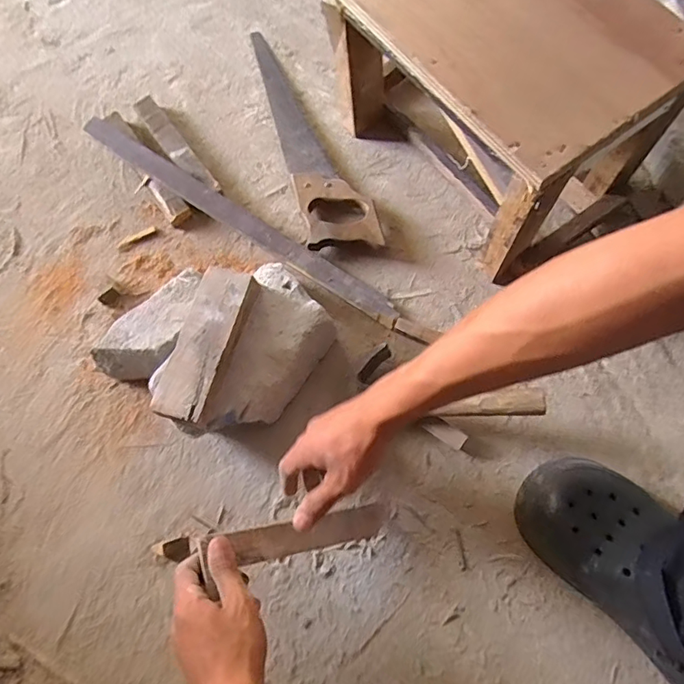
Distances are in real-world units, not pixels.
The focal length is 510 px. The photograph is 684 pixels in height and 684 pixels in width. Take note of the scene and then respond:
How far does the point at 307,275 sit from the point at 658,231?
0.427m

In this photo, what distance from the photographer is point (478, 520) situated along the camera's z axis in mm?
551

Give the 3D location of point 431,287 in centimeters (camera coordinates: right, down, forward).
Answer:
(11.2, -6.8, 64.2)

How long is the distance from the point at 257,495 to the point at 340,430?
7.63 inches

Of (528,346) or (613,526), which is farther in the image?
(613,526)

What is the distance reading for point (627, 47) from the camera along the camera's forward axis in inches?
18.66

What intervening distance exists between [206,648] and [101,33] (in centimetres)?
88.5

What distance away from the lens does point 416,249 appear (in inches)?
25.92

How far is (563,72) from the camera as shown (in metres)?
0.469

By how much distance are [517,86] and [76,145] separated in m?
0.611

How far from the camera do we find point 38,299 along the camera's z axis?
0.669m

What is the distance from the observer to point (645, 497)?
49.8 cm

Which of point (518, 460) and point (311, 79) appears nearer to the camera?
point (518, 460)

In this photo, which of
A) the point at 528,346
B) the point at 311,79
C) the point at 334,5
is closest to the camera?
the point at 528,346

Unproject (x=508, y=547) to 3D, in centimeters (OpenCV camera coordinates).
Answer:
(17.6, 21.7, 54.0)

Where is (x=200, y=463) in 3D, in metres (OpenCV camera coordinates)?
(-0.162, 0.139, 0.586)

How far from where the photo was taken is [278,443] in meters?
0.588

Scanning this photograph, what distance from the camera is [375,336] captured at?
0.631 meters

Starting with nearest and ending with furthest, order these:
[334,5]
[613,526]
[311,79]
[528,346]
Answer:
[528,346]
[613,526]
[334,5]
[311,79]

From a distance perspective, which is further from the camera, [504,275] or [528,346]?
[504,275]

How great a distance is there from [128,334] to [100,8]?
0.613 metres

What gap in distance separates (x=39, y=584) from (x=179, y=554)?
0.507 feet

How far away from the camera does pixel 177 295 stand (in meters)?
0.583
